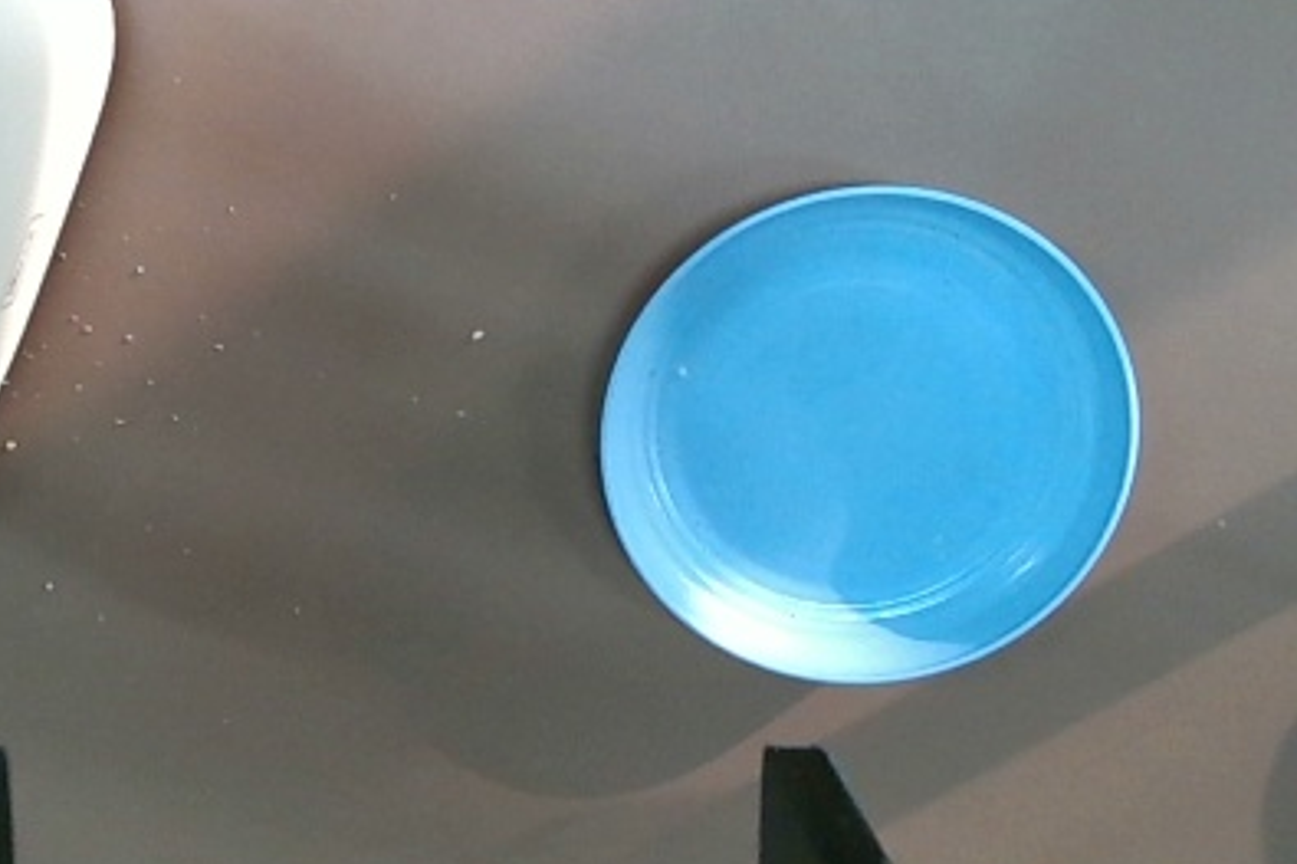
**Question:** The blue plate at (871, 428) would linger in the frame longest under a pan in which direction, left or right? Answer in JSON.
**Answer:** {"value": "right"}

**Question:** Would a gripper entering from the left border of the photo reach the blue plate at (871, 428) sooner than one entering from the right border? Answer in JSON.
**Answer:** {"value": "no"}

